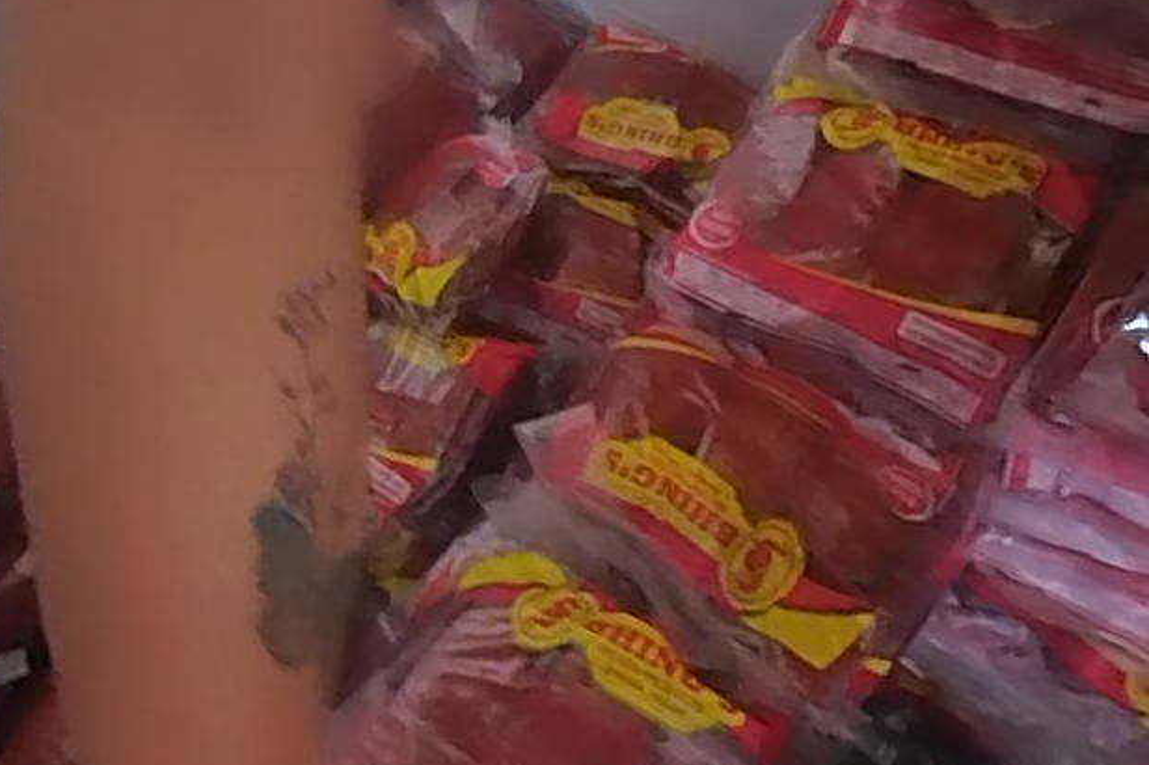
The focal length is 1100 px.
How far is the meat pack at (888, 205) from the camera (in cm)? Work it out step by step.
Endpoints: (731, 146), (1060, 304)
Real size ≈ 13.2 cm
Size in pixels = sqrt((1060 - 731)^2 + (304 - 146)^2) = 365 px
Distance from the camera = focal length * real size / size in pixels = 1100 * 13.2 / 365 = 39.8 cm
